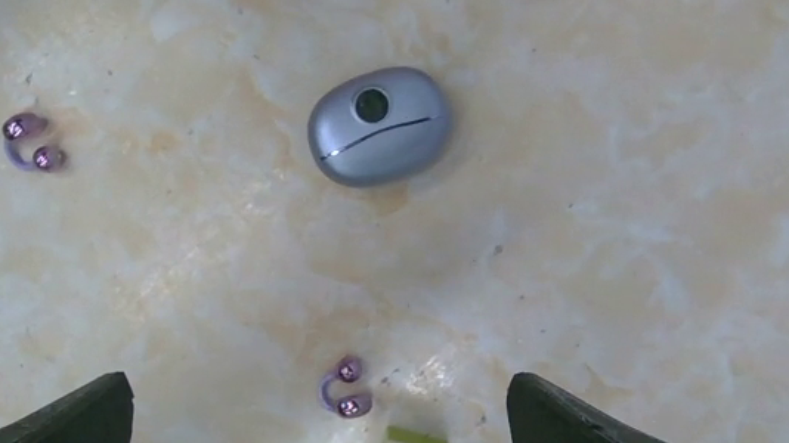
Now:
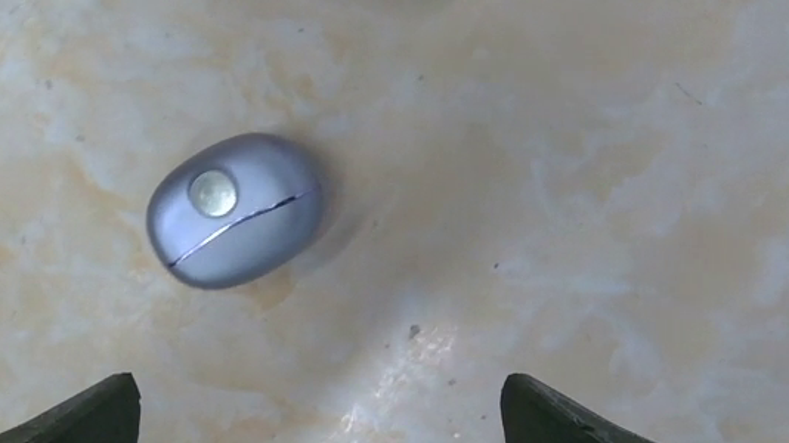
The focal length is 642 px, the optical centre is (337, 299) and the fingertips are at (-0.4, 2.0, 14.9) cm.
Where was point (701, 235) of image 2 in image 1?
[731, 203]
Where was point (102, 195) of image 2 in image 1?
[265, 105]
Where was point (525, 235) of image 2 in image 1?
[596, 184]
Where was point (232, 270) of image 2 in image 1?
[368, 172]
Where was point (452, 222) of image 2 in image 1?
[541, 165]
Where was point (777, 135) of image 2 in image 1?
out of view
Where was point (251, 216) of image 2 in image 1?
[397, 125]
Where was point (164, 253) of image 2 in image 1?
[318, 148]
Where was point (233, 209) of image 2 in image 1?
[383, 118]
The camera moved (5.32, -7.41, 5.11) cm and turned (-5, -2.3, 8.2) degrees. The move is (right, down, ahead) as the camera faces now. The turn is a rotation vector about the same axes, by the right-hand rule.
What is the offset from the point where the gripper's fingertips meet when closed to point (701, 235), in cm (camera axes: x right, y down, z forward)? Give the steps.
Same point in image 1: (731, 203)
Lens distortion: small
Without the rotation = (731, 203) rotated by (5, 2.3, -8.2) degrees = (753, 81)
Parallax in y = 81 − 235 = -154 px
Pixels from centre = 81 − 299 = -218 px
Depth = (focal length × move down − pixels from centre × move ahead) ÷ parallax = (642 × (-7.41) − (-218) × 5.11) ÷ (-154) = (-4757.22 − (-1113.98)) ÷ (-154) = -3643.24 ÷ (-154) = 23.7 cm
Right of the camera ≈ 13.6 cm
Down from the camera ≈ -2.4 cm
From the fingertips = (right, down, depth) − fingertips = (13.6, -2.4, 23.7) − (-0.4, 2.0, 14.9) = (14.0, -4.4, 8.8) cm
Would closing now pinch that exact spot? no
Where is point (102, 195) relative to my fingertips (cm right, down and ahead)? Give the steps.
Same point in image 1: (265, 105)
Lens distortion: small
Without the rotation = (265, 105) rotated by (5, 2.3, -8.2) degrees = (258, 54)
Parallax in x = 258 − 102 = 156 px
Pixels from centre = 258 − 337 = -79 px
Depth = (focal length × move right − pixels from centre × move ahead) ÷ parallax = (642 × 5.32 − (-79) × 5.11) ÷ 156 = (3415.44 − (-403.69)) ÷ 156 = 3819.13 ÷ 156 = 24.5 cm
Right of the camera = (x − centre x) × depth ÷ focal length = (102 − 337) × 24.5 ÷ 642 = -9.0 cm
Down from the camera = (y − centre y) × depth ÷ focal length = (195 − 299) × 24.5 ÷ 642 = -4.0 cm
From the fingertips = (right, down, depth) − fingertips = (-9.0, -4.0, 24.5) − (-0.4, 2.0, 14.9) = (-8.6, -6.0, 9.6) cm
Would closing now pinch that exact spot? no
